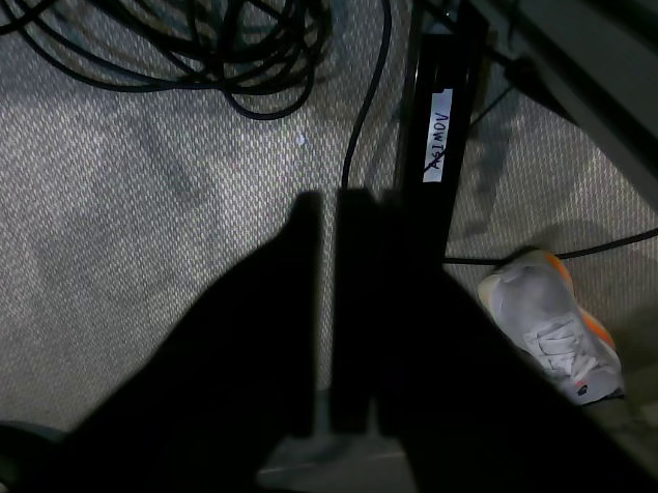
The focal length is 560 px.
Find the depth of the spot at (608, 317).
~34.5 inches

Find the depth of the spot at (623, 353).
~36.5 inches

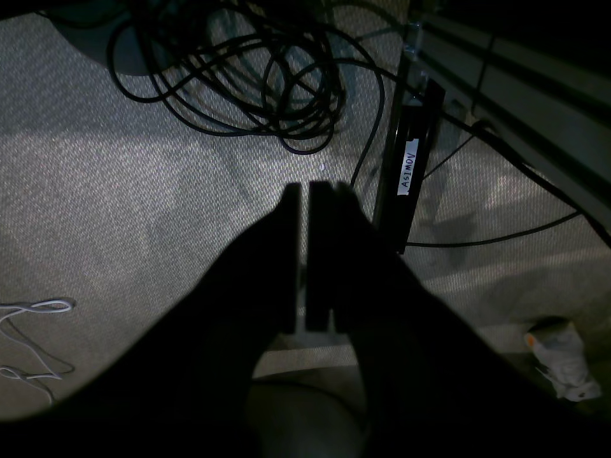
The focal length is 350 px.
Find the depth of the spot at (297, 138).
~25.7 inches

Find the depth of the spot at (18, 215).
~31.5 inches

